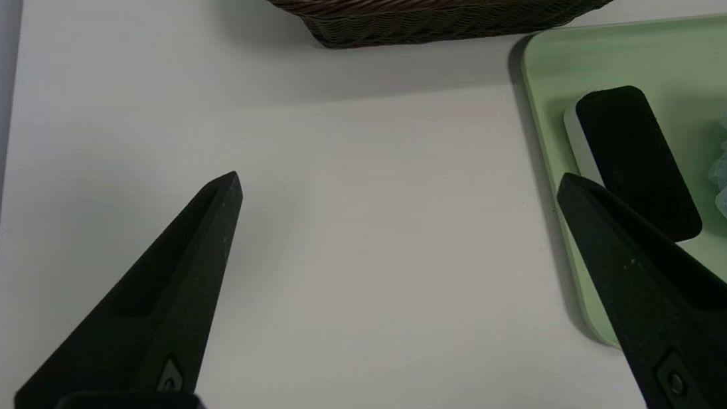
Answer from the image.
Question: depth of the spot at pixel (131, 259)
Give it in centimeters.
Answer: 32.1 centimeters

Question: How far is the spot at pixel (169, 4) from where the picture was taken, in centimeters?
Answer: 38.2 centimeters

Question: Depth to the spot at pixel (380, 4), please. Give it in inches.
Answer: 10.7 inches

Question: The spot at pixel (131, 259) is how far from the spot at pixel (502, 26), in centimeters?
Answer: 35.1 centimeters

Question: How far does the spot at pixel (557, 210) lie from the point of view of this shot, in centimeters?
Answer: 32.7 centimeters

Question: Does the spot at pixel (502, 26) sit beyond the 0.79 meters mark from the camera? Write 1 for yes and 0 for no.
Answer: 0

